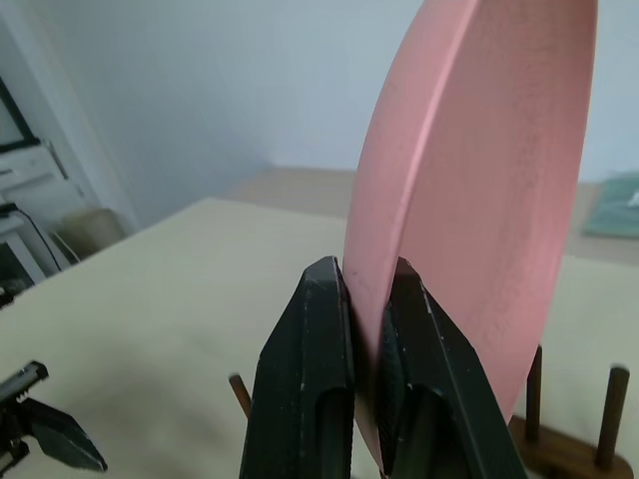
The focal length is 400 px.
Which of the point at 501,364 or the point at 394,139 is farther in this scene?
the point at 501,364

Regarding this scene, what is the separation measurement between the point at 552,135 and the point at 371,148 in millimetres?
142

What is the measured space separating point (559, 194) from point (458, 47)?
152mm

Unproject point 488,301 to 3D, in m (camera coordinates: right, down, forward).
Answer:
(0.081, 0.029, 0.181)

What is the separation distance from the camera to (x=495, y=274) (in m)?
0.18

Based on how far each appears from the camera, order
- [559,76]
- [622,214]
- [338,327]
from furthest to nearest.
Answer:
[622,214]
[559,76]
[338,327]

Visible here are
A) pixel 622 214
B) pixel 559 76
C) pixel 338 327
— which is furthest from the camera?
pixel 622 214

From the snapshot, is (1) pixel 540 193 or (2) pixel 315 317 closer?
(2) pixel 315 317

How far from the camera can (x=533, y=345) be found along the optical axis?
0.19m

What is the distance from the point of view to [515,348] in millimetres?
185

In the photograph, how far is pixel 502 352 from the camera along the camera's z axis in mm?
180

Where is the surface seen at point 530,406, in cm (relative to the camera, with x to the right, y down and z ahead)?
(12.9, 10.0, 23.2)

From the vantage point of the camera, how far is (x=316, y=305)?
2.65 inches

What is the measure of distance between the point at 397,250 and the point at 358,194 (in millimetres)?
14

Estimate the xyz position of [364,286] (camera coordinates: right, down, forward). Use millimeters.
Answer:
(9, 8, 69)

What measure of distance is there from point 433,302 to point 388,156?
0.088ft

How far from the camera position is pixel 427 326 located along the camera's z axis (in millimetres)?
64

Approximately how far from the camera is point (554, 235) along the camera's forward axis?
0.19 m

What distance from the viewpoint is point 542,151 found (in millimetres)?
174

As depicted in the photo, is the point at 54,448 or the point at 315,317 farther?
the point at 54,448

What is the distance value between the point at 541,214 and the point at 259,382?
0.17 m

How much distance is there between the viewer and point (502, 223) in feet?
0.58
